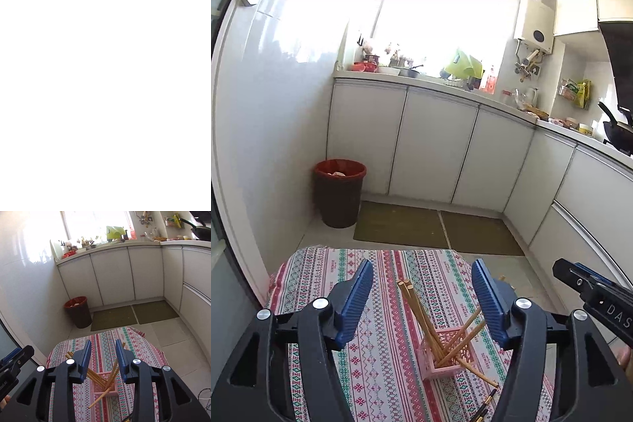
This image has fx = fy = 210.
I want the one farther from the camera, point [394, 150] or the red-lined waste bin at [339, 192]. Point [394, 150] is further.
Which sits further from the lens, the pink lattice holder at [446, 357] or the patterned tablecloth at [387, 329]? The patterned tablecloth is farther.
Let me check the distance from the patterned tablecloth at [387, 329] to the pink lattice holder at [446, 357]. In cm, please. Around 14.8 cm.
